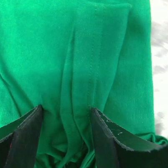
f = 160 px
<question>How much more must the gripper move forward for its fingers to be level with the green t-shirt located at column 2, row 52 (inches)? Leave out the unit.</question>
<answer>1.2</answer>
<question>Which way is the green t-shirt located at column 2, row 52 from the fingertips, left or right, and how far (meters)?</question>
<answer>0.055 left</answer>
